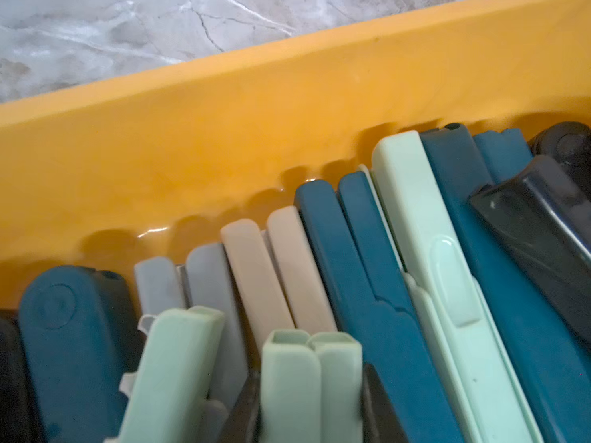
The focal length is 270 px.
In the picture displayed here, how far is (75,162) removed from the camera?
0.09 m

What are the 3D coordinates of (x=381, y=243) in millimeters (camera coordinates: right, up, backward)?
(37, -9, -112)

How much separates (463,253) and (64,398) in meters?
0.16

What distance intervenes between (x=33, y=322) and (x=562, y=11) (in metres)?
0.22

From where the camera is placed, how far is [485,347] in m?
0.10

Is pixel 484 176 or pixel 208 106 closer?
pixel 208 106

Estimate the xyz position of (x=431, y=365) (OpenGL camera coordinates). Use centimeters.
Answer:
(5.1, -5.1, -9.8)

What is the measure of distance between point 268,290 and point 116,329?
2.48 inches

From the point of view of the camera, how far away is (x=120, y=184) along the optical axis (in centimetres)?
10.4

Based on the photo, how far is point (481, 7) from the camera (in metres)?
0.09

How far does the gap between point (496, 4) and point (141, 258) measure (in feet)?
0.56

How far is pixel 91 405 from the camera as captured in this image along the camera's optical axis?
9.4 cm

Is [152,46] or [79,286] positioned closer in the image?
[79,286]

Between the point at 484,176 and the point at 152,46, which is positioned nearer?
the point at 484,176

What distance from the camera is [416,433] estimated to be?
0.09 meters

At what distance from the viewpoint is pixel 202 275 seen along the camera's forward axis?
105 mm

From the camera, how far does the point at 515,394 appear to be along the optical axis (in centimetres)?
9.5

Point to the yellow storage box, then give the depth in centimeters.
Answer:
(255, 125), 10.2 centimeters
